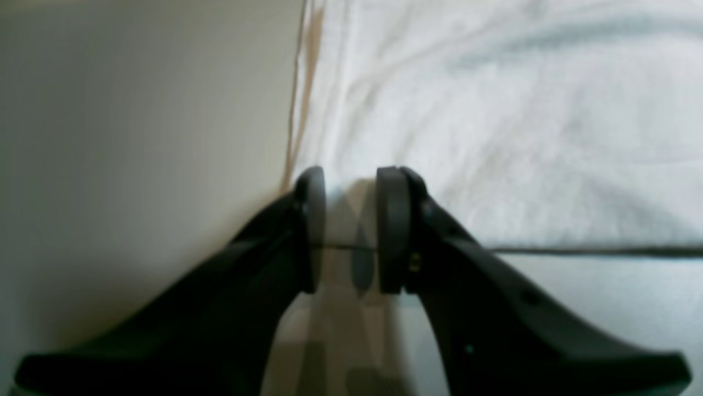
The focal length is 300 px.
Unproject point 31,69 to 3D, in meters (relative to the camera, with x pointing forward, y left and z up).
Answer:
(0.192, 0.215, 0.087)

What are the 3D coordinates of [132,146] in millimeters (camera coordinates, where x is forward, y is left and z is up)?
(158, 120, 29)

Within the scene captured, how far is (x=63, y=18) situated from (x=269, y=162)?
199 millimetres

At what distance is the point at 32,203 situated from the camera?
165mm

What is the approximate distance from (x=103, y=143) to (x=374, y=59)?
15.5cm

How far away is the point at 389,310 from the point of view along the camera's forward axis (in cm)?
11.8

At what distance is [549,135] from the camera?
12.0cm

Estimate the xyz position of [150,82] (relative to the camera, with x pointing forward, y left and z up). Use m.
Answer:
(0.166, 0.116, 0.067)

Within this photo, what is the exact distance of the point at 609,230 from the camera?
0.106m

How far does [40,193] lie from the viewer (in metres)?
0.166

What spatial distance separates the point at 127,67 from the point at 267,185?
0.124 metres

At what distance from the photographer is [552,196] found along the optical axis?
11.3cm

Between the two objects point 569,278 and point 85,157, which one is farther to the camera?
point 85,157

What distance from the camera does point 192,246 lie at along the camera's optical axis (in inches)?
5.33

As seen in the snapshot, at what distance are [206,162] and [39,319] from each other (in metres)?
0.116

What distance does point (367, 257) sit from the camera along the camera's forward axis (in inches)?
4.90

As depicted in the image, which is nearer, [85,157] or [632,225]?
[632,225]

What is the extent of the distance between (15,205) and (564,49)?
0.296 metres

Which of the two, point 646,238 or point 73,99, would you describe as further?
point 73,99

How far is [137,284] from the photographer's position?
0.137 metres

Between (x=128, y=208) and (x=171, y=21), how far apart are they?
0.111m
